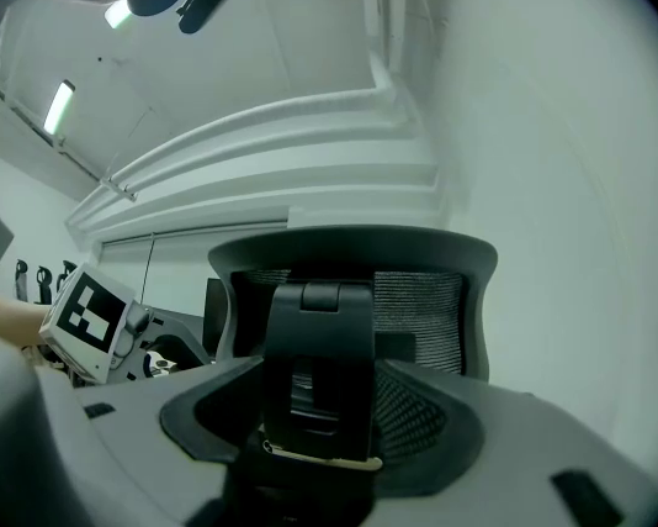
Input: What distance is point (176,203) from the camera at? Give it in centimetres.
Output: 144.5
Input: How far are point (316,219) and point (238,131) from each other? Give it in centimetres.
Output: 73.4
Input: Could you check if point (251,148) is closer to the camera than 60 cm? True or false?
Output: false
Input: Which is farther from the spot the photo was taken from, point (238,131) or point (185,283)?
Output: point (185,283)
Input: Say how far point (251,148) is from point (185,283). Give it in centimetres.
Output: 134.5
